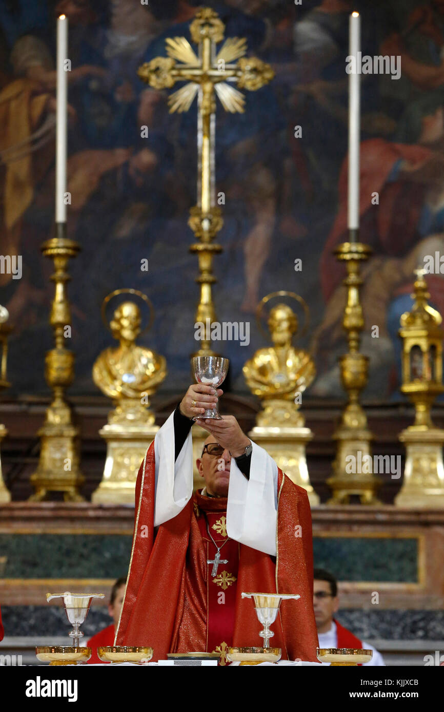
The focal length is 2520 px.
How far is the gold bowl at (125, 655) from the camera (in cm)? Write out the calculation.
Edge pixels: (97, 654), (152, 655)
Physical span: about 15.2 cm
Apparent span = sqrt((152 - 97)^2 + (655 - 654)^2) = 55 px
Depth = focal length * physical span / apparent span = 2520 * 15.2 / 55 = 696.4 cm
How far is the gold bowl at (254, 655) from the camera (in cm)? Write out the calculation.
Edge pixels: (226, 655), (281, 655)
Physical span: about 15.2 cm
Apparent span = 281 - 226 = 55 px
Depth = focal length * physical span / apparent span = 2520 * 15.2 / 55 = 696.4 cm
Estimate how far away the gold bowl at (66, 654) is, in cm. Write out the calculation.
Edge pixels: (36, 656), (90, 655)
Physical span: about 15.2 cm
Apparent span = sqrt((90 - 36)^2 + (656 - 655)^2) = 54 px
Depth = focal length * physical span / apparent span = 2520 * 15.2 / 54 = 709.3 cm
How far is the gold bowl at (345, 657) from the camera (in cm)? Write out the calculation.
Edge pixels: (317, 656), (372, 656)
Physical span: about 15.4 cm
Apparent span = 372 - 317 = 55 px
Depth = focal length * physical span / apparent span = 2520 * 15.4 / 55 = 705.6 cm
